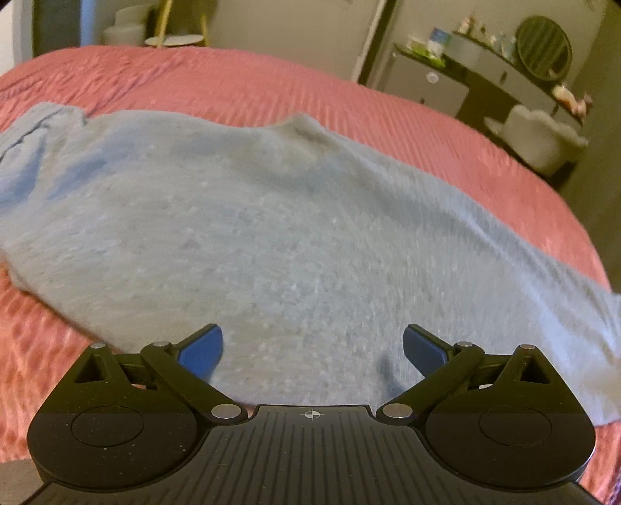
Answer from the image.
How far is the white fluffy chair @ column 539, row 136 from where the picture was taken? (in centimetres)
The depth is 88.2 centimetres.
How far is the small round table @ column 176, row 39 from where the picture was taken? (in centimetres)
The depth is 122.8 centimetres.
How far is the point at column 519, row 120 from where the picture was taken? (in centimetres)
The depth is 92.5 centimetres.
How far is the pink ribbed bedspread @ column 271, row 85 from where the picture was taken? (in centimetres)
The depth is 37.7 centimetres.
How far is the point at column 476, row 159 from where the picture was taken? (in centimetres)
The depth is 40.0 centimetres.
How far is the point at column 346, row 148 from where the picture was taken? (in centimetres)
The depth is 25.6 centimetres.
